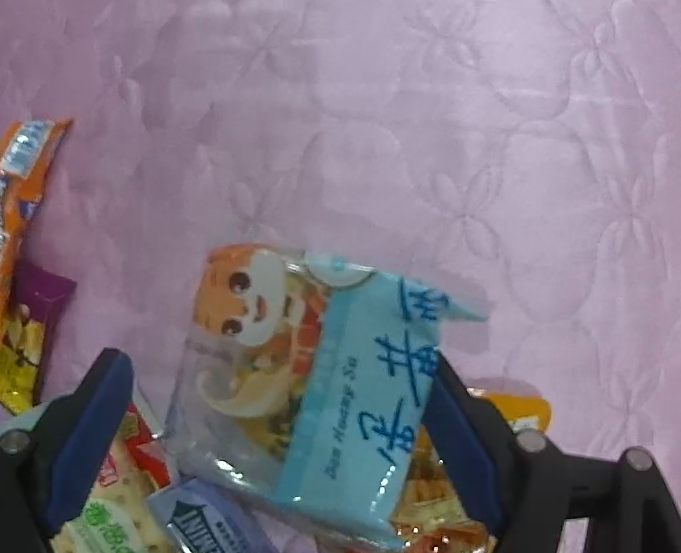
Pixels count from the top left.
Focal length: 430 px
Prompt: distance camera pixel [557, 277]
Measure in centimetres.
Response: 14.2 cm

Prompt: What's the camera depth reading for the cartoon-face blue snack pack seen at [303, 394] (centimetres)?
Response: 9.9 cm

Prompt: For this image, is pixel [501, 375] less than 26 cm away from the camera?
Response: yep

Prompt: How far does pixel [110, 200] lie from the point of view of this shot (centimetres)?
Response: 15.8 cm

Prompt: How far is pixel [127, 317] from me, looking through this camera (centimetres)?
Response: 15.4 cm

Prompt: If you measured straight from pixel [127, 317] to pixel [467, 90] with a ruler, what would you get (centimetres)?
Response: 16.3 cm

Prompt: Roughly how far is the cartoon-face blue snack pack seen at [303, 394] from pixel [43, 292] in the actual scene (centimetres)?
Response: 13.0 cm

